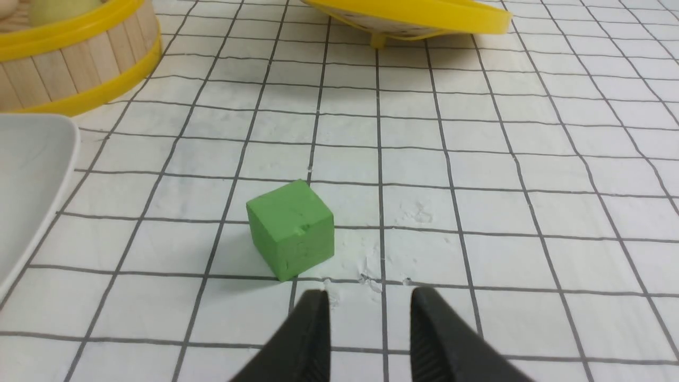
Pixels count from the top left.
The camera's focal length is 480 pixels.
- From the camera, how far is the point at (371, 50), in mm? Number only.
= 459
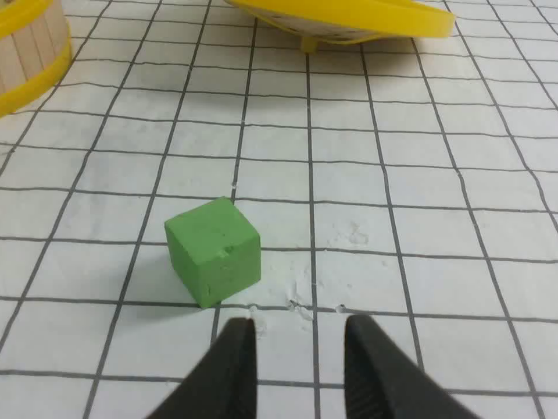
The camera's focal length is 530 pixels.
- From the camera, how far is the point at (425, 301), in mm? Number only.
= 272
